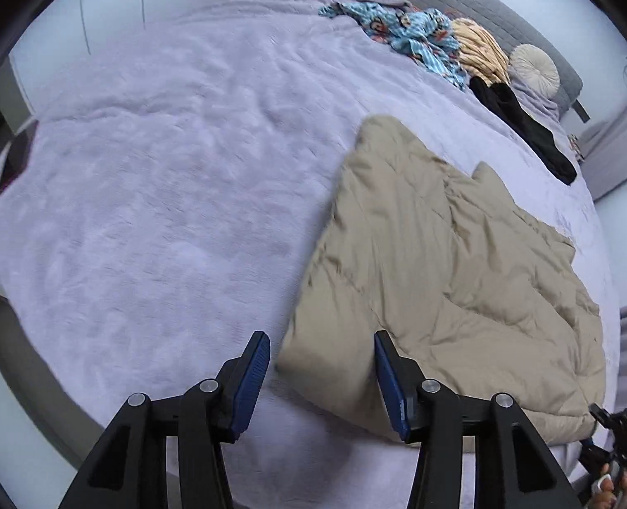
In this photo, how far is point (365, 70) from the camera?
411 mm

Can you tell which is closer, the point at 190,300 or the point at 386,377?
the point at 386,377

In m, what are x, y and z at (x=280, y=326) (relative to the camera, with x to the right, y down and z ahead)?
(-0.024, 0.053, 0.182)

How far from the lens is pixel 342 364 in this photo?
0.380 feet

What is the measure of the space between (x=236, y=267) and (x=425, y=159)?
22.6cm

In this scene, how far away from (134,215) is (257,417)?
19.0 cm

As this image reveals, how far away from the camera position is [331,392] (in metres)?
0.117

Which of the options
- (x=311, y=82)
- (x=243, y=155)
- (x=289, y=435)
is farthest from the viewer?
(x=311, y=82)

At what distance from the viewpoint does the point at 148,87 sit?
25.3cm

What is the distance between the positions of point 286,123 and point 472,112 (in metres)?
0.495

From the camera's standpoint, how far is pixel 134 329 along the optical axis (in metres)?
0.145

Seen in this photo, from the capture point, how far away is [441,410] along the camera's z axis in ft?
0.192

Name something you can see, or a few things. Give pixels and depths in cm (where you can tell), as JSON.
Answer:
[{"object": "headboard", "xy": [524, 26]}, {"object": "large beige quilted coat", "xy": [441, 278], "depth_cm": 19.3}, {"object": "round cushion", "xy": [534, 70]}, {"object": "lavender bed", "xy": [152, 195], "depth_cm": 19.4}]

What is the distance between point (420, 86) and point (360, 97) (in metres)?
0.214

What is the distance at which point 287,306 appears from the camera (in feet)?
0.626

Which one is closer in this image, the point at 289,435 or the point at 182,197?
the point at 289,435

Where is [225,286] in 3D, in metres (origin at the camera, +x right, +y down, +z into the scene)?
(-0.066, 0.023, 0.183)

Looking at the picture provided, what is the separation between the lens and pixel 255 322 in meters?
0.177
